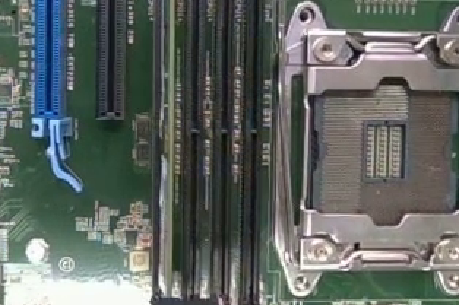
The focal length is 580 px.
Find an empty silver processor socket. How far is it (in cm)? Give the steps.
Position in the image: (383, 148)
Edges: (387, 33), (389, 271)
Size in pixels = √((389 − 387)² + (271 − 33)²) = 238 px
Real size ≈ 8.3 cm
Depth = focal length × real size / size in pixels = 580 × 8.3 / 238 = 20.2 cm
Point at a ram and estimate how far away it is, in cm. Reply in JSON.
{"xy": [164, 102], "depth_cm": 19.8}
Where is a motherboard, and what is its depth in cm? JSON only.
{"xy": [18, 263], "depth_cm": 20.0}
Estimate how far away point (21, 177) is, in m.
0.198
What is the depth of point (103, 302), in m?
0.201
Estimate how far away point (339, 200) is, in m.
0.199
